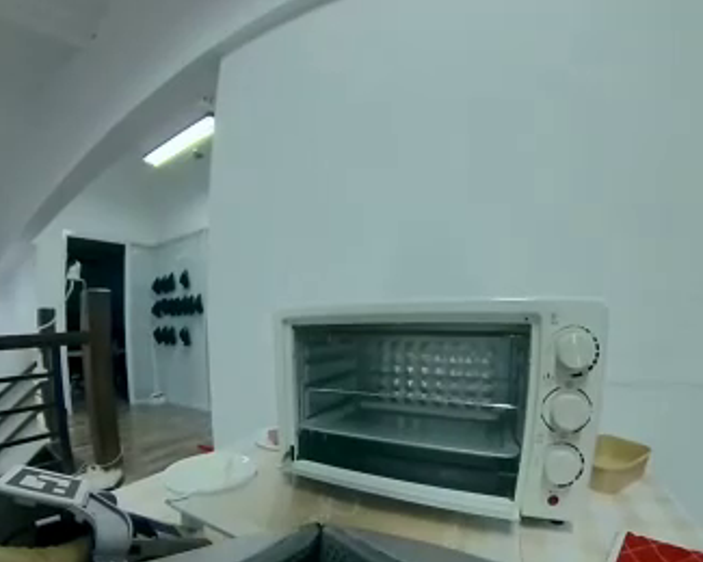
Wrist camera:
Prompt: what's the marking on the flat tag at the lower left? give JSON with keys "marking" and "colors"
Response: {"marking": "blocky square marker", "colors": ["black", "white"]}

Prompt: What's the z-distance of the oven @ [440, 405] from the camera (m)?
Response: Approx. 0.57 metres

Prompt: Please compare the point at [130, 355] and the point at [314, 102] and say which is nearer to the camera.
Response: The point at [314, 102]

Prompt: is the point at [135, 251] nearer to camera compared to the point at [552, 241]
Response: No

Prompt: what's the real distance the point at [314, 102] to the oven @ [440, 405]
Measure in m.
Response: Approx. 0.90 metres

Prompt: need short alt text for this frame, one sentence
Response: A white toaster oven with three dials sits against a pale wall, with a plate to its left and a tan container to its right.

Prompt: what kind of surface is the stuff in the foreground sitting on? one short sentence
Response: It's sitting on a light-coloured tabletop up against a plain wall.

